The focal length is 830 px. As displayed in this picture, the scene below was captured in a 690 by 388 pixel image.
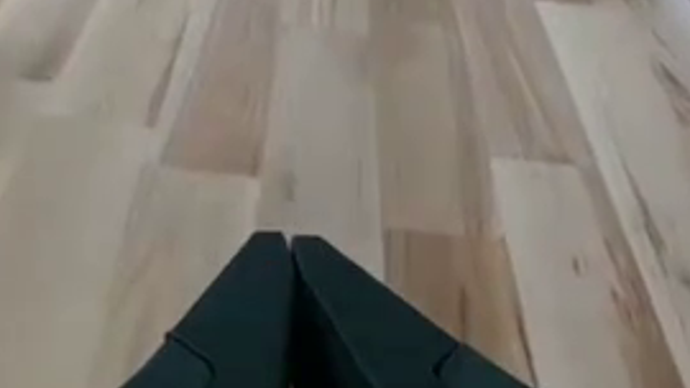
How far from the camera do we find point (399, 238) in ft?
0.991

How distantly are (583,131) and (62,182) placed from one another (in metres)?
0.221

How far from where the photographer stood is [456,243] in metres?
0.305

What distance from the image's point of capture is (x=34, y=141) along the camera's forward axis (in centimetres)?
31.1

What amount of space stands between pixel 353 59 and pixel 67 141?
143 mm

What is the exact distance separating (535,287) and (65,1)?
0.858 feet

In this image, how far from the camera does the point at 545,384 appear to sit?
0.263m

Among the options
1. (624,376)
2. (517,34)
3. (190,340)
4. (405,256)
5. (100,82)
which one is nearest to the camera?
(190,340)

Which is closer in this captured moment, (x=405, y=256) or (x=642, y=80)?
(x=405, y=256)

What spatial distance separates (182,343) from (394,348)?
0.019 m

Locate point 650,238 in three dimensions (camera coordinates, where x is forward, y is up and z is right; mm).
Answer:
(324, -16, 110)

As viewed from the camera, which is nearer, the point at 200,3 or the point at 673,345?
the point at 673,345

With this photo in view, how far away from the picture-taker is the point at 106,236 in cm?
27.9

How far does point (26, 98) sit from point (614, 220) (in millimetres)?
238

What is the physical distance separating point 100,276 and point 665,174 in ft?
0.755

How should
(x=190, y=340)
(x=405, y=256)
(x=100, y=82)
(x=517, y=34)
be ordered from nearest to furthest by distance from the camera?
1. (x=190, y=340)
2. (x=405, y=256)
3. (x=100, y=82)
4. (x=517, y=34)

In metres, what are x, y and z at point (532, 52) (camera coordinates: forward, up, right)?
(0.422, 0.071, 0.091)

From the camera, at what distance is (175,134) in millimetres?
328

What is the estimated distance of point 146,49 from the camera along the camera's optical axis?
372 millimetres

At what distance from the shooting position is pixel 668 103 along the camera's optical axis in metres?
0.403

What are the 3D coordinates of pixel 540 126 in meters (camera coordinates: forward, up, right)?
(0.372, 0.030, 0.083)

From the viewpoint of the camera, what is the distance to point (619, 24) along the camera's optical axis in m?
0.457

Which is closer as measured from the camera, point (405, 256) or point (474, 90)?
point (405, 256)
